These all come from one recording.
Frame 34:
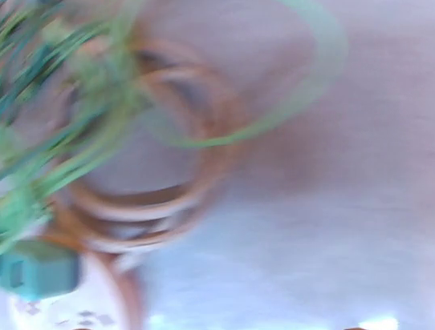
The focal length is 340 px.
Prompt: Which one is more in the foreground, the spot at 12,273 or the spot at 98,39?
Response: the spot at 12,273

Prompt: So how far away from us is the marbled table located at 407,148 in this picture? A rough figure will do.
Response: 0.17m

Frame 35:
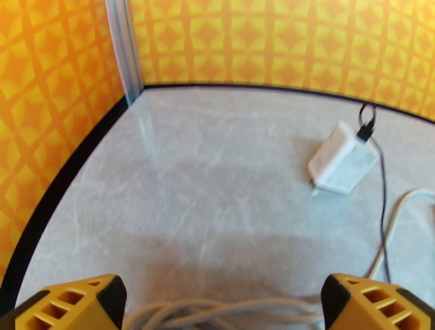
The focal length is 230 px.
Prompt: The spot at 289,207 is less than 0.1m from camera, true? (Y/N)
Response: N

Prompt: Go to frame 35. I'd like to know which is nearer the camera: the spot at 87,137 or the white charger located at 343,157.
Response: the white charger located at 343,157

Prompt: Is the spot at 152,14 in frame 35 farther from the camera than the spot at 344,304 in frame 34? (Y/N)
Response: Y

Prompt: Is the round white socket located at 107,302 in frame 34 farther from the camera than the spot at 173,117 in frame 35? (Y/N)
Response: N

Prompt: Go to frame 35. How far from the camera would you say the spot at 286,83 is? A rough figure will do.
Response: 0.38m

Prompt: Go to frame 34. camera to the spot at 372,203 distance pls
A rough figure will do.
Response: 0.18m

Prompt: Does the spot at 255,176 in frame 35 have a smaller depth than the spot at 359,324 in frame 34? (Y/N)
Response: N

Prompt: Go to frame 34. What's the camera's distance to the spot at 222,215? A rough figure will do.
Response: 0.19m

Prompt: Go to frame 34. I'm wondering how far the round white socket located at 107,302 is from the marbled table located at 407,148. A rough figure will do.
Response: 0.20m

